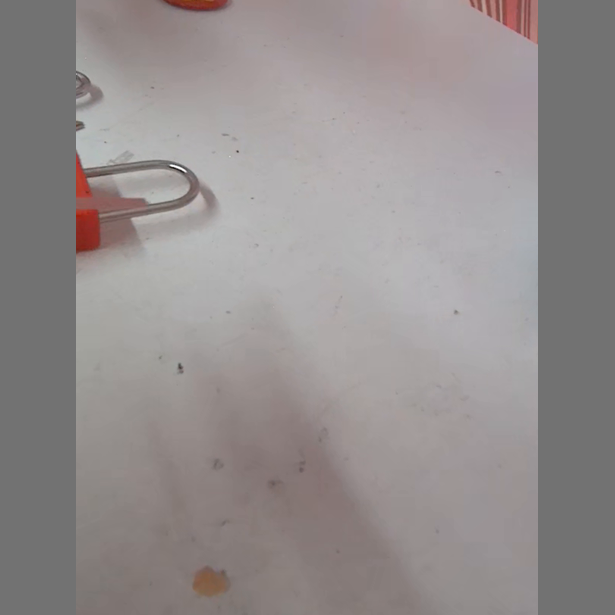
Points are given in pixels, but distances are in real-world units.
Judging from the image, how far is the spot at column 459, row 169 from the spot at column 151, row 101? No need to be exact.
16 cm

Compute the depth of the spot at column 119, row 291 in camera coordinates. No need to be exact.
18 cm

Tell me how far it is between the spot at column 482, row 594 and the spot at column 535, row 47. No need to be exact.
41 cm

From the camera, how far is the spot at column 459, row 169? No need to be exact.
27 cm

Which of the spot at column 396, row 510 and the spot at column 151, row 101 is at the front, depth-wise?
the spot at column 396, row 510

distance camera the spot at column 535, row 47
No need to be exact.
40 cm

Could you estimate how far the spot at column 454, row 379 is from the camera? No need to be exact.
19 cm

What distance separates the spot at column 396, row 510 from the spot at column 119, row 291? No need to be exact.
11 cm

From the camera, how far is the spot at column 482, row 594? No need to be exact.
15 cm

